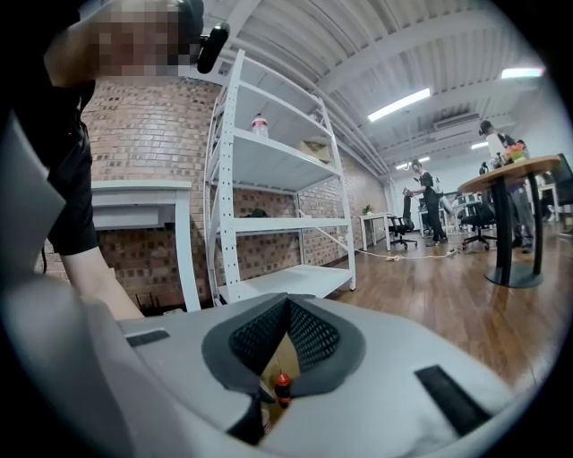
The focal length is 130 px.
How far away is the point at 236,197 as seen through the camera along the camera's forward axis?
1149mm

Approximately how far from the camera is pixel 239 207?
1157 millimetres

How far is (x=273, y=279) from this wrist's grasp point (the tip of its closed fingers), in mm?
1018

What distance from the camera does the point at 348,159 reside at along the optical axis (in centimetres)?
295.9

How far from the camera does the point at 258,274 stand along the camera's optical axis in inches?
45.89

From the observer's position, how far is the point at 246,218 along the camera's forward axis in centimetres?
51.2

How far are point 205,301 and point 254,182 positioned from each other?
41.96 inches

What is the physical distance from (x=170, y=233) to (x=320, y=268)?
1.265 meters

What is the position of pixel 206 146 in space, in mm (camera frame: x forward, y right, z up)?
(1000, -719, 712)

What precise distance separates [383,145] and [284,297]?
5.048 m

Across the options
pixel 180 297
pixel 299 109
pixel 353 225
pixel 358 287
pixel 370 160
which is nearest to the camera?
pixel 180 297

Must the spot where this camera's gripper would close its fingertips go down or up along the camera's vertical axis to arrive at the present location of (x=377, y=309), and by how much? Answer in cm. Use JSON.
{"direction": "down", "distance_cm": 48.1}

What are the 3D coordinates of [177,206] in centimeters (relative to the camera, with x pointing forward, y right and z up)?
(40.5, -39.1, 7.1)

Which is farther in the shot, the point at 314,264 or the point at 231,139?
the point at 314,264

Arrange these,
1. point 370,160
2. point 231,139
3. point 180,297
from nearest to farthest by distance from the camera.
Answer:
point 231,139 → point 180,297 → point 370,160

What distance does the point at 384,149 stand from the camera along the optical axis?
3408 mm

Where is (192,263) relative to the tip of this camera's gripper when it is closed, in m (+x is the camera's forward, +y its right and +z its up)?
(0.308, -0.330, -0.081)

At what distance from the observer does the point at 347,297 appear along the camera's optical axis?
36.55 inches

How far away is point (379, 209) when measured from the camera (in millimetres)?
4026

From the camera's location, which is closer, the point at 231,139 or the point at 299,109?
the point at 231,139

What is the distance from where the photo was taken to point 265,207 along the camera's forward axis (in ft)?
4.350

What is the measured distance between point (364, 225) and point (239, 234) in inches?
110.11

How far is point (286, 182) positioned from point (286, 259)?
781mm

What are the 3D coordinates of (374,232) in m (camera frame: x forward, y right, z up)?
(3.153, 2.277, -0.164)

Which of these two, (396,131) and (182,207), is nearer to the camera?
(182,207)

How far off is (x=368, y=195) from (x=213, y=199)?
12.714 feet

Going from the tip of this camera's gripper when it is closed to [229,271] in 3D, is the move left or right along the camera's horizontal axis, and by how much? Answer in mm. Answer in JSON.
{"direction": "left", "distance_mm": 195}
